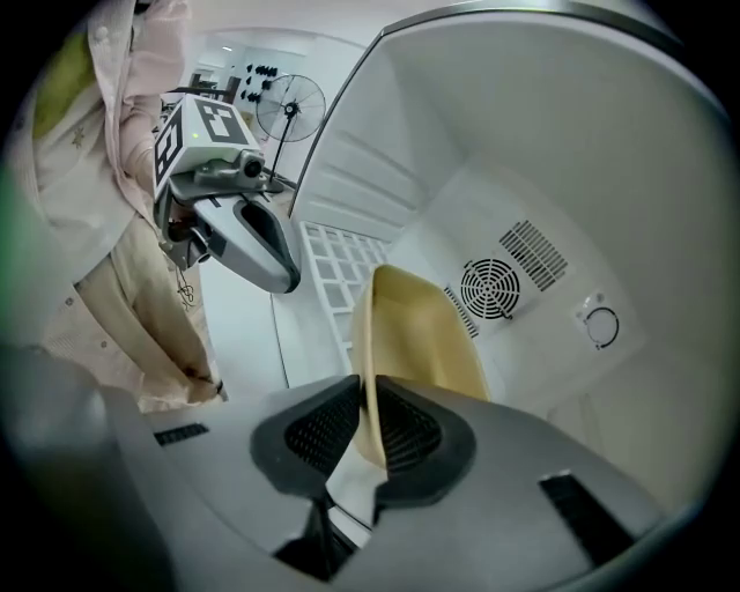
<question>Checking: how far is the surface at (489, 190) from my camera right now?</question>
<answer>It's roughly 0.20 m from the lens.</answer>
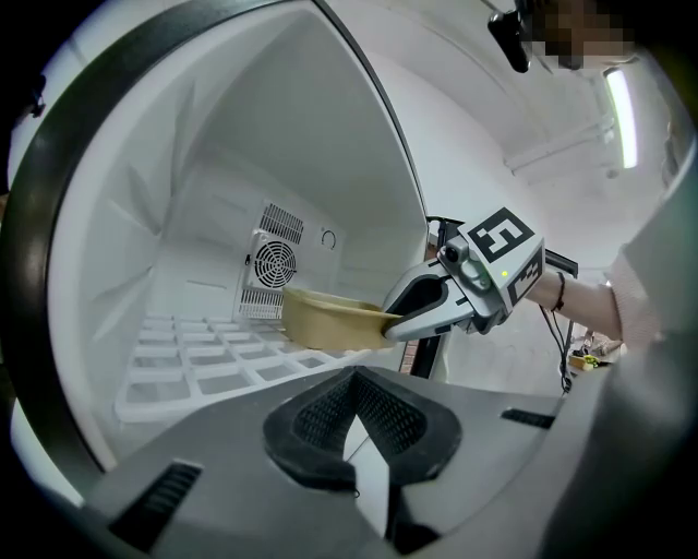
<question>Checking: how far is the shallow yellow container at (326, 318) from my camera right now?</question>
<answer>It's roughly 0.15 m from the lens.</answer>
